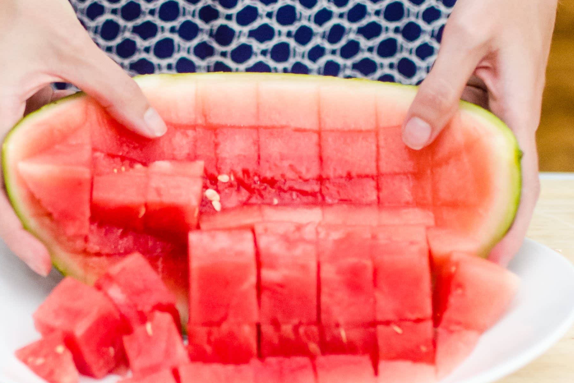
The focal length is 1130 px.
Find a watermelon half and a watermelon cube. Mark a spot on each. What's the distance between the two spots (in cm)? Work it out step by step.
Watermelon half: at (251, 169), depth ~ 59.3 cm
Watermelon cube: at (287, 273), depth ~ 49.6 cm
Gap across the image ~ 4.3 cm
Depth gap = 59.3 - 49.6 = 9.7 cm
Distance = sqrt(gap across the image**2 + depth gap**2) = sqrt(4.3**2 + 9.7**2) = 10.6 cm
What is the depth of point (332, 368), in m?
0.471
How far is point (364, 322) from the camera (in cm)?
49.8
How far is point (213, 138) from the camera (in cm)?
59.9
